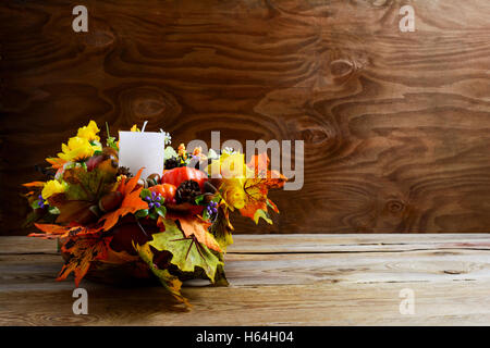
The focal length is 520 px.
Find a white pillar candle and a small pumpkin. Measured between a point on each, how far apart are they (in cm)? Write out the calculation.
White pillar candle: pixel (142, 151), depth ≈ 76.9 cm
Small pumpkin: pixel (184, 176), depth ≈ 75.2 cm
Gap in the image plane ≈ 7.5 cm
Depth gap = 76.9 − 75.2 = 1.7 cm
Straight-line distance = √(gap in the image plane² + depth gap²) = √(7.5² + 1.7²) = 7.7 cm
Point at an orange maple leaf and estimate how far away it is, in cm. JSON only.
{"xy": [62, 231], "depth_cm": 69.8}
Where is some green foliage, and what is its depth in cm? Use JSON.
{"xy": [185, 250], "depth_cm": 69.3}
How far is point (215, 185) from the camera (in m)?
0.756
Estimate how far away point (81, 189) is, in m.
0.683
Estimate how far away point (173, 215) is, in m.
0.716
